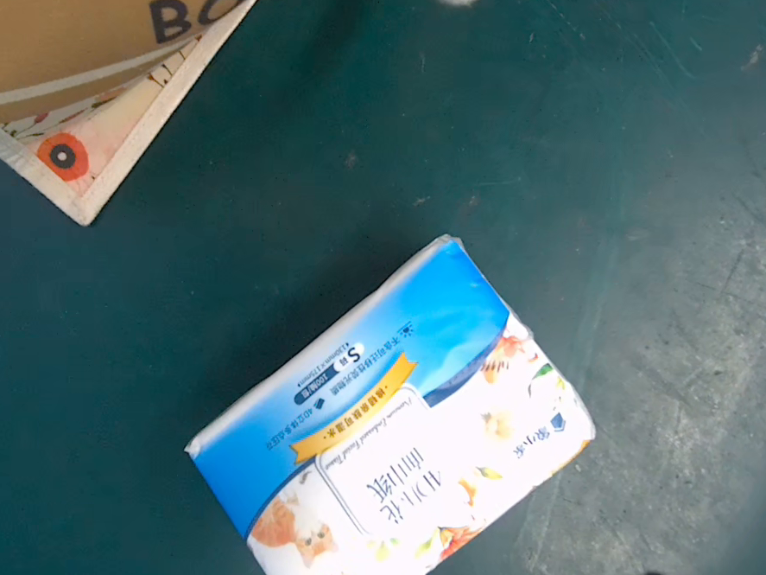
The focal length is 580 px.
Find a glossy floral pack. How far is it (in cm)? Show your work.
Position in the image: (408, 427)
Opposite edges: (254, 554), (528, 330)
Apparent size = √((528 - 254)² + (554 - 330)²) = 354 px
True size ≈ 12.5 cm
Depth = focal length · true size / apparent size = 580 · 12.5 / 354 = 20.5 cm
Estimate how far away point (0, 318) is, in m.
0.309
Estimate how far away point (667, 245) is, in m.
0.266
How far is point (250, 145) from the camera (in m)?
0.296
